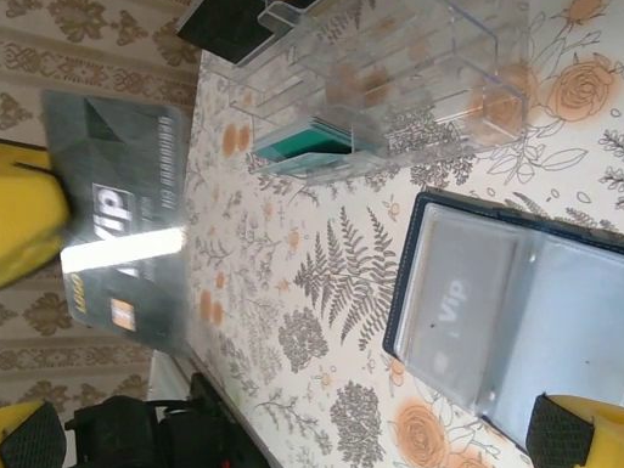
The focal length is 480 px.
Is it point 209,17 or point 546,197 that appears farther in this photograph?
point 209,17

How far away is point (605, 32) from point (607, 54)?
0.40 inches

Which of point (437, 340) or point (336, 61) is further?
point (336, 61)

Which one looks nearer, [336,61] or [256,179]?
[336,61]

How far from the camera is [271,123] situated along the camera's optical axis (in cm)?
46.0

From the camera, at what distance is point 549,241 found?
0.21 m

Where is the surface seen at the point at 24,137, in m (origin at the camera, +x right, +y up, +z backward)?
(-0.386, 0.129, -0.618)

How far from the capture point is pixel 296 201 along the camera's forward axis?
417 mm

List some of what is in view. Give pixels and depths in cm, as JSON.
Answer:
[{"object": "black credit card", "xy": [118, 227], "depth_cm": 15.0}]

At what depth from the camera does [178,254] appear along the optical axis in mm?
145

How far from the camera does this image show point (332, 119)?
0.992 feet

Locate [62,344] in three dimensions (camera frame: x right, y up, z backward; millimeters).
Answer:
(-379, -168, -699)

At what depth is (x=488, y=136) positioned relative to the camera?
0.25 metres

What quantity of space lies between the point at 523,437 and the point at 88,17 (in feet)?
2.27

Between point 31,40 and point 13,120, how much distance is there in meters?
0.11

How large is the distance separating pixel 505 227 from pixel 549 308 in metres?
0.04

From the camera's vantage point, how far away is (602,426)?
0.252 feet

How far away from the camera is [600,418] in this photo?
0.261ft
